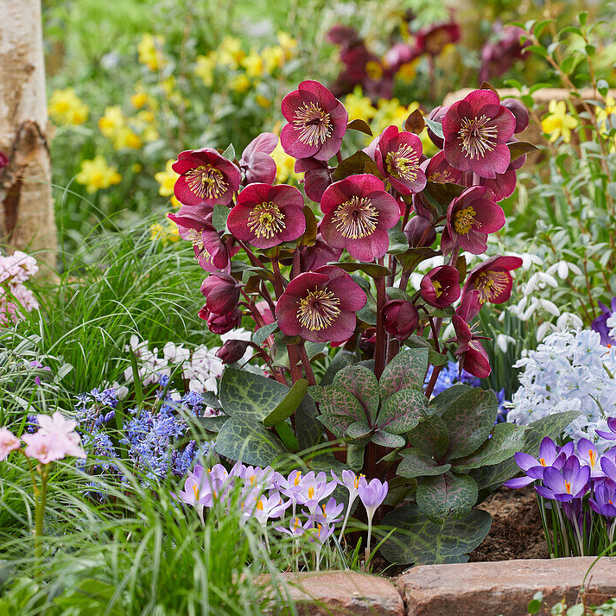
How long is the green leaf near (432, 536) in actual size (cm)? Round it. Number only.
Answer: 9
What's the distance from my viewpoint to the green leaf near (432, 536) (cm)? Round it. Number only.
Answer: 84
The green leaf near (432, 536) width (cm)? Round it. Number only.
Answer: 5
